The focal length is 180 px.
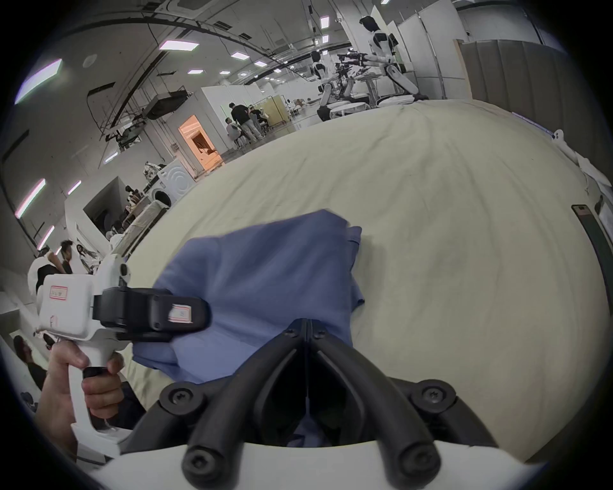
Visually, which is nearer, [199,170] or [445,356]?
[445,356]

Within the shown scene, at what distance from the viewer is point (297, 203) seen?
268 mm

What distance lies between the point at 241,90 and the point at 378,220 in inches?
338.69

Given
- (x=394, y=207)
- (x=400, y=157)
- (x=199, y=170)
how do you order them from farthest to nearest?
(x=199, y=170)
(x=400, y=157)
(x=394, y=207)

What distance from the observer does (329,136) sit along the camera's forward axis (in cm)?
50.4

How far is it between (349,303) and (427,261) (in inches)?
2.94

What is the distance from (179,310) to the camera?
0.145m

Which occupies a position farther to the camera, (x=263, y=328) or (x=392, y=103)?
(x=392, y=103)

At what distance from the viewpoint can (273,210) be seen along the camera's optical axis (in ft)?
0.920

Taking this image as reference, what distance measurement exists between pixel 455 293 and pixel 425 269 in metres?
0.032

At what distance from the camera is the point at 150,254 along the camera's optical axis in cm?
47.9

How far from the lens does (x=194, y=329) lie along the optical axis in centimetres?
14.2

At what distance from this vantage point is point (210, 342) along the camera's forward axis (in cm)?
13.1

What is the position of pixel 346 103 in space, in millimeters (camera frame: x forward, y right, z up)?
(2851, 806, 2835)

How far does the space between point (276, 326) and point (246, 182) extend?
447mm

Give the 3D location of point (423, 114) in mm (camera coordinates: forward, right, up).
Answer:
(415, 386, 433)

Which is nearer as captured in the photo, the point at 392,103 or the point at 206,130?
the point at 392,103

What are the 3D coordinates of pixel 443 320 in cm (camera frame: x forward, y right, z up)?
(9.3, 9.2, -5.0)

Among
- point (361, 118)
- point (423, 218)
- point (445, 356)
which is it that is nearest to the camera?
point (445, 356)

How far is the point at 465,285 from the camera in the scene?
9.9 cm

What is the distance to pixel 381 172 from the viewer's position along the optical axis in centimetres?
24.3

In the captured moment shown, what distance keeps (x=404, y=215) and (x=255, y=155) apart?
2.609ft

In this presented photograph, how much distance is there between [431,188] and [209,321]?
287 mm
